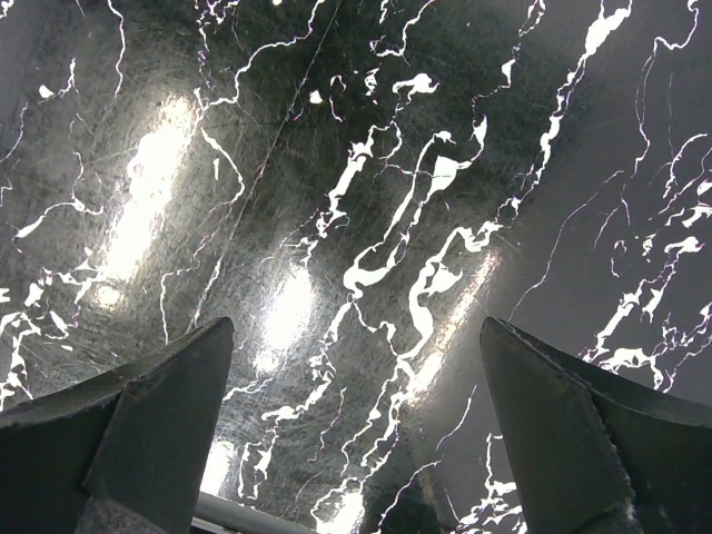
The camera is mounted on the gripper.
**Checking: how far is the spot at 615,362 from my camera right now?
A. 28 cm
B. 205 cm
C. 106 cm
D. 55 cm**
A

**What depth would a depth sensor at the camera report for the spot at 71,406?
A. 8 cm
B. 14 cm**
A

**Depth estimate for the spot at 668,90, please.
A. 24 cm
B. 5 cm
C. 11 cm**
A

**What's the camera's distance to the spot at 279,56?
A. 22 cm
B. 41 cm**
A

